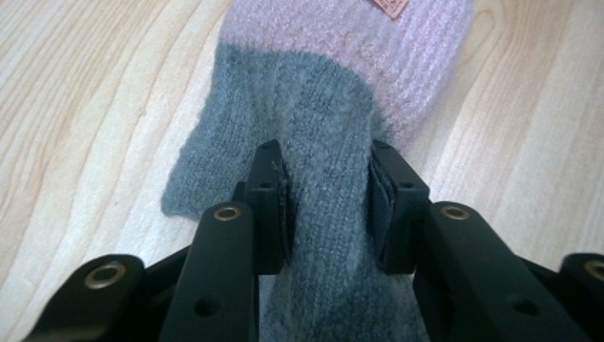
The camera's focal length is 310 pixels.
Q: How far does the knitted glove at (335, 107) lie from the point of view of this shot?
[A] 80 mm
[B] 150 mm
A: [A] 80 mm
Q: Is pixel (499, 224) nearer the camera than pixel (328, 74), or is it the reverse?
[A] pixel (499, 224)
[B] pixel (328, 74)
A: [B] pixel (328, 74)
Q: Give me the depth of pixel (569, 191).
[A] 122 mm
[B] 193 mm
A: [A] 122 mm
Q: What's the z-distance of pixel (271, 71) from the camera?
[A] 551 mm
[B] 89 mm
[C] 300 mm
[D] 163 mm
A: [B] 89 mm
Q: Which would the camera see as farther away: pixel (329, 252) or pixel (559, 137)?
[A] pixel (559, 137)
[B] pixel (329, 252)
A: [A] pixel (559, 137)
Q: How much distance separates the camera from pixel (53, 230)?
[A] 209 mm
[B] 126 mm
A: [B] 126 mm
